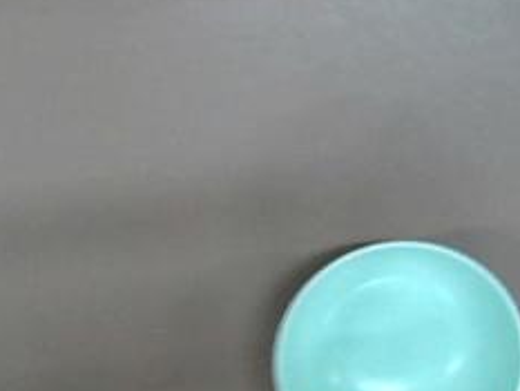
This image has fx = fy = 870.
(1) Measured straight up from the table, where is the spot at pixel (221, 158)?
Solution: 0.0 cm
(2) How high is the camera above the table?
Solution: 49.7 cm
